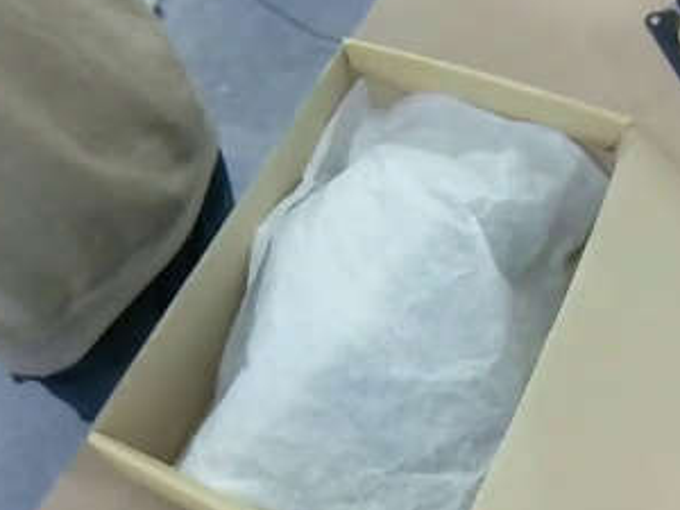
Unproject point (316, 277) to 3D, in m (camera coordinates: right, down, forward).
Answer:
(-0.014, 0.013, 0.491)

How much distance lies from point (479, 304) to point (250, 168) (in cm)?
138.9

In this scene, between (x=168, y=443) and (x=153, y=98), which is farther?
(x=153, y=98)

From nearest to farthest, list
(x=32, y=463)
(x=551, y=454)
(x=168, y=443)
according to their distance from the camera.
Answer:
1. (x=551, y=454)
2. (x=168, y=443)
3. (x=32, y=463)

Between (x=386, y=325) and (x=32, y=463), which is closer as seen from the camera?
(x=386, y=325)

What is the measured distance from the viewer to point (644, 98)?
26.45 inches

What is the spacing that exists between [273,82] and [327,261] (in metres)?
1.530

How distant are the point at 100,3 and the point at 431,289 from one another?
0.329 m

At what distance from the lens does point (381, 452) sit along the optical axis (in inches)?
17.94

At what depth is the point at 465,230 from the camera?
1.617 ft

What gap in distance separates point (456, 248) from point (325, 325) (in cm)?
9.2

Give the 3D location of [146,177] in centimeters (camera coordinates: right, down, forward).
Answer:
(-15.6, -6.5, 65.7)

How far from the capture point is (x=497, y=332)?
490 mm

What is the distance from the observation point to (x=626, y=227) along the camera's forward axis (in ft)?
1.590

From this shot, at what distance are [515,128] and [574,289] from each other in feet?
0.450

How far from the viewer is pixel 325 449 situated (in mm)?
448

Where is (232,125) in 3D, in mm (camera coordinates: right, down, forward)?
(-246, -305, 1907)

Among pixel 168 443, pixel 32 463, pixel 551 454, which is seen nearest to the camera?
pixel 551 454

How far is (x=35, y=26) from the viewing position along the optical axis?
1.735 feet

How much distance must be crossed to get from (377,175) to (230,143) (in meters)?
1.410

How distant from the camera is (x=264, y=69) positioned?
6.503 ft

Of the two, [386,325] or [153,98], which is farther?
[153,98]

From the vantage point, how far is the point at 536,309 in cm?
52.2
